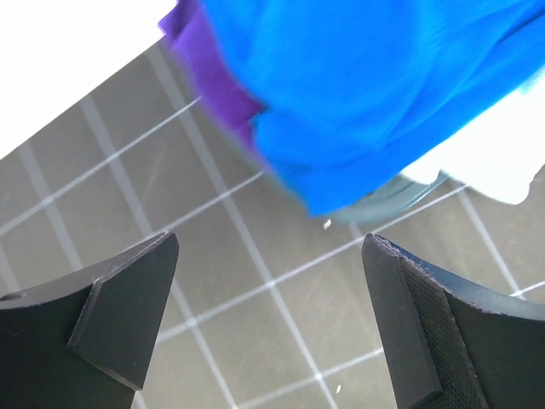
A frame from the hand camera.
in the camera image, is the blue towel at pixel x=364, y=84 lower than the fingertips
no
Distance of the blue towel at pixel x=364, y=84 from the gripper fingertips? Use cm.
13.0 cm
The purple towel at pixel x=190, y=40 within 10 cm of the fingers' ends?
no
